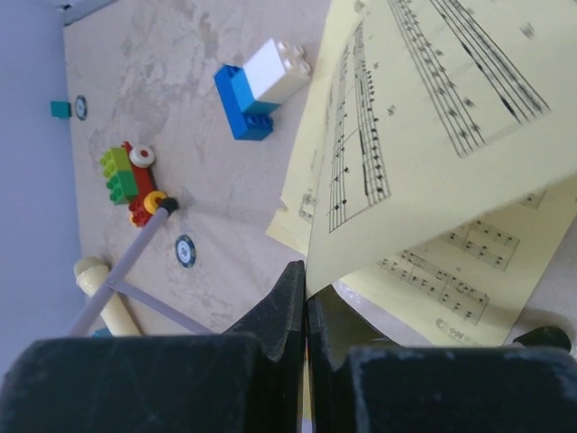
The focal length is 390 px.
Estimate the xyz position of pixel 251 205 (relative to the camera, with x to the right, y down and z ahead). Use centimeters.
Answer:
(-3.6, -1.1, 38.8)

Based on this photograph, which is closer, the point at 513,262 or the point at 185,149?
the point at 513,262

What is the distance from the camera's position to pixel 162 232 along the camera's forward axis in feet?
1.679

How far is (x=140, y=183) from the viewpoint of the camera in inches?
19.30

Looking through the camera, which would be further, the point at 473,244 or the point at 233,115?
the point at 233,115

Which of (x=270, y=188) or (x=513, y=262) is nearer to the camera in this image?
(x=513, y=262)

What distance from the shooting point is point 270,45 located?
303mm

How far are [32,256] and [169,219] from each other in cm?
39.2

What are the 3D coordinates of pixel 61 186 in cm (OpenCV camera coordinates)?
(-42.0, -5.6, 74.5)

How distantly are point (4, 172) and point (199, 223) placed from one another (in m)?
0.447

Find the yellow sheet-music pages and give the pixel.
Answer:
(478, 81)

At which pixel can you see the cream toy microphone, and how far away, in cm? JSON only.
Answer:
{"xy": [90, 272], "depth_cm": 60.8}

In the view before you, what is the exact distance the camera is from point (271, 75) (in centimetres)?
30.6

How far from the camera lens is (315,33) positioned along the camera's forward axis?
0.311 metres

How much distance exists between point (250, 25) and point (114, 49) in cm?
27.7

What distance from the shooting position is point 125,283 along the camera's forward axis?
34.3cm

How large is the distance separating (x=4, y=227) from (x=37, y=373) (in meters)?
0.801

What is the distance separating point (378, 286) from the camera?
29.7 centimetres

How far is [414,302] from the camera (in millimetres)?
277
